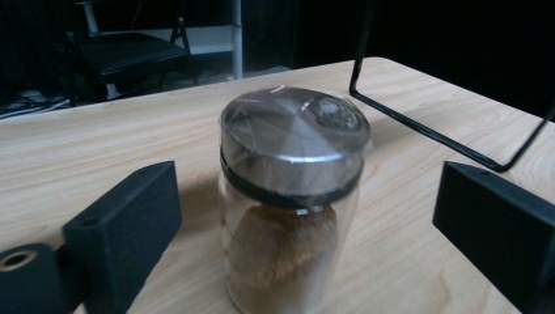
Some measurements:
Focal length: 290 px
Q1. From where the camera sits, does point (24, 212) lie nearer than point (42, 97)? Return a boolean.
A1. True

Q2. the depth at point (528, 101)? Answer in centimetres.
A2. ~84.8 cm

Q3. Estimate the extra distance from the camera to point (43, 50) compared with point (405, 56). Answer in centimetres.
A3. ~31.5 cm

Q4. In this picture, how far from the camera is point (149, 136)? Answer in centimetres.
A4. ~28.5 cm

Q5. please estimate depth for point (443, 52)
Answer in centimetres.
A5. ~102.9 cm

